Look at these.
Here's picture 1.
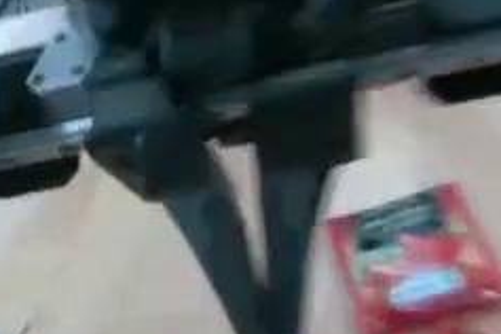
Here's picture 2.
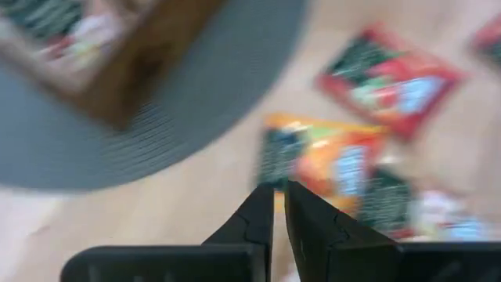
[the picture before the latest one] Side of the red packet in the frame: right.
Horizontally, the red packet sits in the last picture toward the right.
